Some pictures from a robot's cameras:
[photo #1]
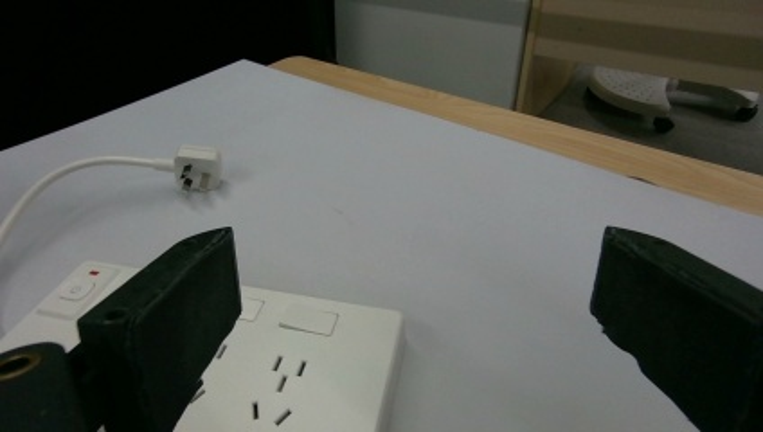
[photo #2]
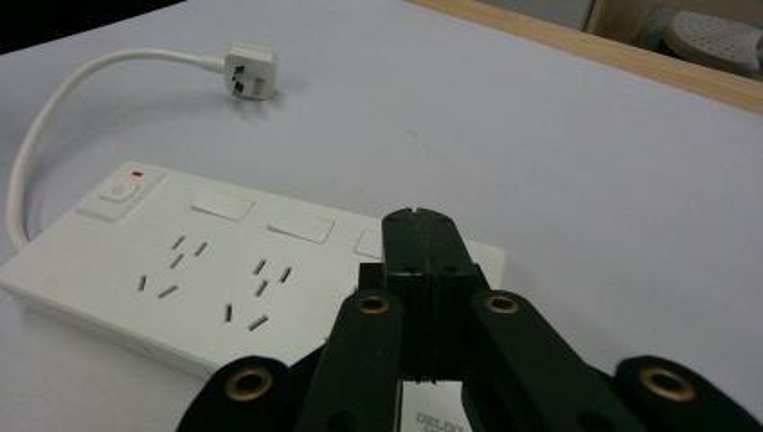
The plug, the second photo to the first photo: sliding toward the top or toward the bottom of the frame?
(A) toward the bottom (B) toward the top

(A)

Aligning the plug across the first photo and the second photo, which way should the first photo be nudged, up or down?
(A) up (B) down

(A)

